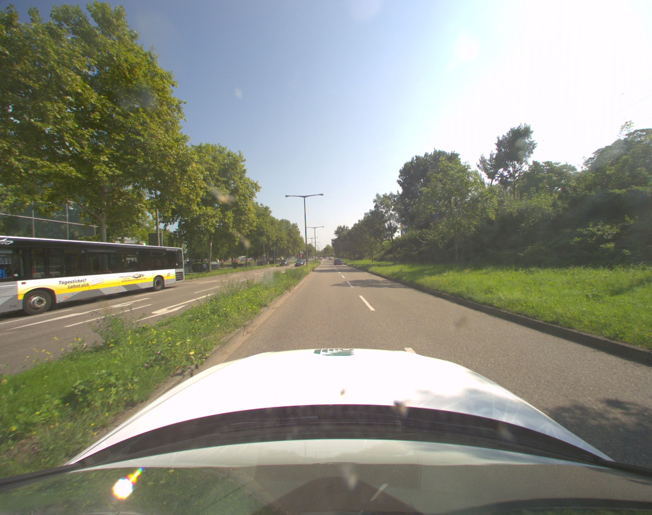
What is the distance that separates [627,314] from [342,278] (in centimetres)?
1508

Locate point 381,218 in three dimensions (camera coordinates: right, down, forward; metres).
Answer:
(6.16, -4.42, 29.46)

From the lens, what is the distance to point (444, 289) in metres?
9.39

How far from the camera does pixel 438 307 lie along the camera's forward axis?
751 centimetres

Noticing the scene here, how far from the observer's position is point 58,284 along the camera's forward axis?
9.13 m

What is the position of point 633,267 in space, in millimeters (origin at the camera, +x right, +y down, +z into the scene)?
(11142, 413, 8977)

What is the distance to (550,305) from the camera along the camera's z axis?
227 inches

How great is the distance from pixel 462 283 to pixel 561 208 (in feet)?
29.5

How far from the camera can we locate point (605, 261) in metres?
9.91

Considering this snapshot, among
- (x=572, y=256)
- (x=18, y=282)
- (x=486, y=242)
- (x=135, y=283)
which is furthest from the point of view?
(x=486, y=242)

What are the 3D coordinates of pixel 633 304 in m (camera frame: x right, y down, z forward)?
(6.67, 1.05, 5.37)

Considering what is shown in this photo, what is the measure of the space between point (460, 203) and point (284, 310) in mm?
13105

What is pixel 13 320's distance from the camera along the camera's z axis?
773cm

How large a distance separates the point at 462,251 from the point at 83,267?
26.3 m

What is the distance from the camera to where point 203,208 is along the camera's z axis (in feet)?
79.9

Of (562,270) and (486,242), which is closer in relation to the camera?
(562,270)

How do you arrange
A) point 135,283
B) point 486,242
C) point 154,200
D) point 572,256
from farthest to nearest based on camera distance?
point 486,242 > point 154,200 > point 135,283 > point 572,256

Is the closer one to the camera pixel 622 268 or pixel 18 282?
pixel 18 282

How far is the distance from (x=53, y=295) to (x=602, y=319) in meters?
16.0

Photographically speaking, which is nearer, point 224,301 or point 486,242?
point 224,301

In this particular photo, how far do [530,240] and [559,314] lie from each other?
12.4 metres

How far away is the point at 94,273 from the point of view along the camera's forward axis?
11367 millimetres

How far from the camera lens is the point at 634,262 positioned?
9.52 metres
